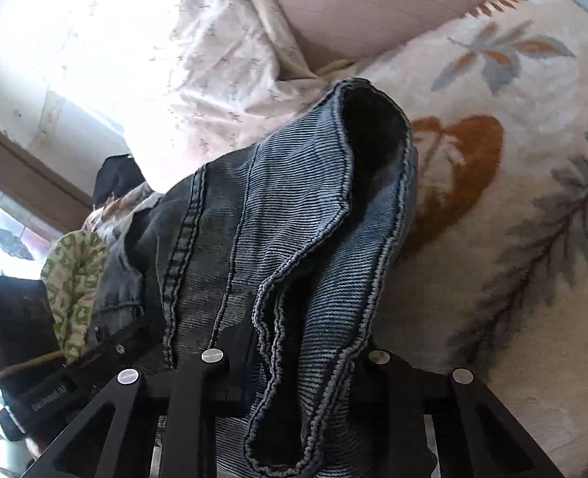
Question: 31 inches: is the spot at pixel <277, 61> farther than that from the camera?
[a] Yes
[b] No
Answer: b

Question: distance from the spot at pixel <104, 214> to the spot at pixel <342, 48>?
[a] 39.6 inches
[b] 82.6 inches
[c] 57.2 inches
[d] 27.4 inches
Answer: d

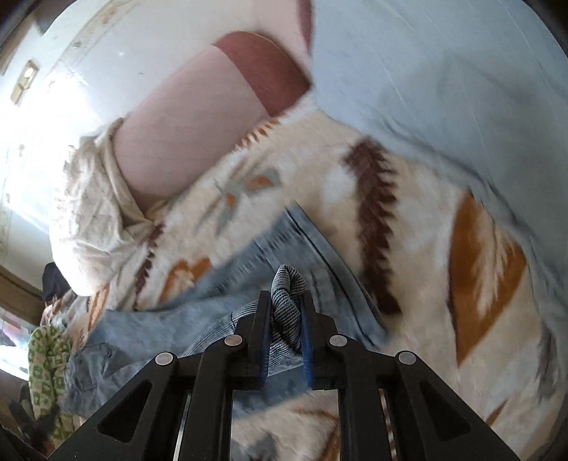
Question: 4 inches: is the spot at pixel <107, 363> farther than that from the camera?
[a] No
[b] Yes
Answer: b

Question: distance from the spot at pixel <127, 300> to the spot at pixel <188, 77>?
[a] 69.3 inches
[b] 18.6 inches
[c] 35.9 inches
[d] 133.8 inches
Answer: b

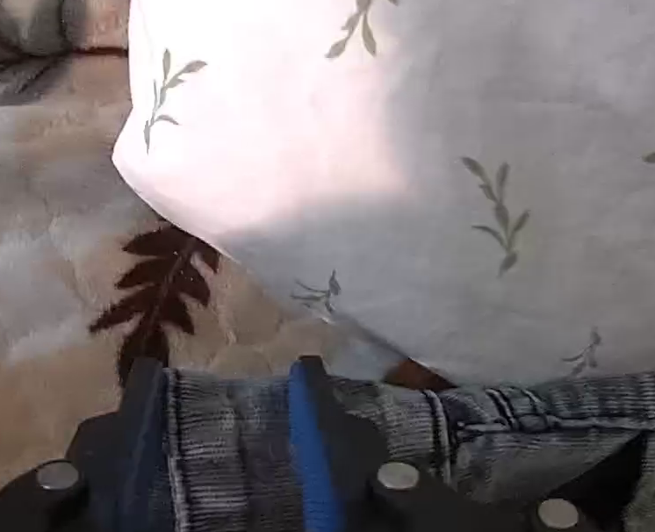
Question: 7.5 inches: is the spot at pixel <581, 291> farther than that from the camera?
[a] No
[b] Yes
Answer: a

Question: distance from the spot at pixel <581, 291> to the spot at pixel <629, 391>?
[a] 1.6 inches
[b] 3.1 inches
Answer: a

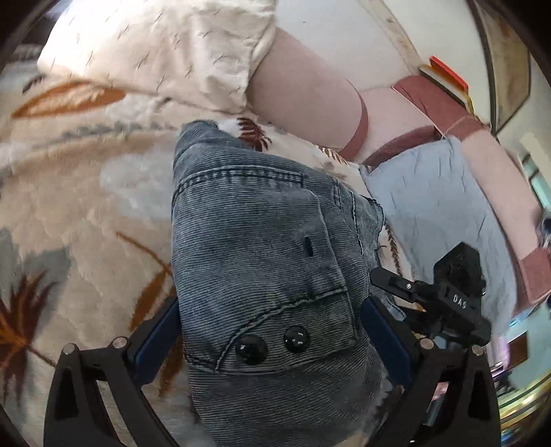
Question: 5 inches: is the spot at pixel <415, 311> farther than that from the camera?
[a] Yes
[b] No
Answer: a

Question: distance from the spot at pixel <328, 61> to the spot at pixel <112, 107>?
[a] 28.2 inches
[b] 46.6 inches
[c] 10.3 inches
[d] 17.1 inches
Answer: a

